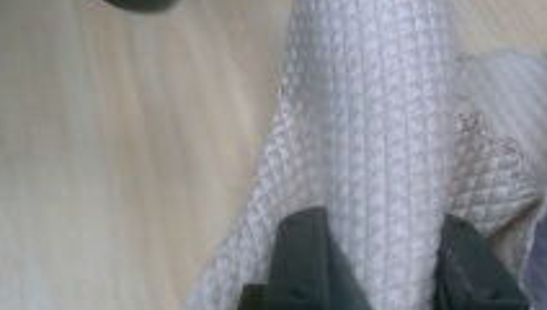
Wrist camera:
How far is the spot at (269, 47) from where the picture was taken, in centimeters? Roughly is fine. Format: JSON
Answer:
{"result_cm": 16}
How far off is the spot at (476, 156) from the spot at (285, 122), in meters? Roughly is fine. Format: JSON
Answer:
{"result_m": 0.04}
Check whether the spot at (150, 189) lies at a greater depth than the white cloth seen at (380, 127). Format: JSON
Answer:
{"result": true}
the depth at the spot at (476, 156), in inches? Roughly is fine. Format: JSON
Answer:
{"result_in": 4}
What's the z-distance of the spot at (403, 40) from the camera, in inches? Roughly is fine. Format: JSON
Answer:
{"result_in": 3}
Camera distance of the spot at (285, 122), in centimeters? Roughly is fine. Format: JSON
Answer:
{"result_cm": 11}
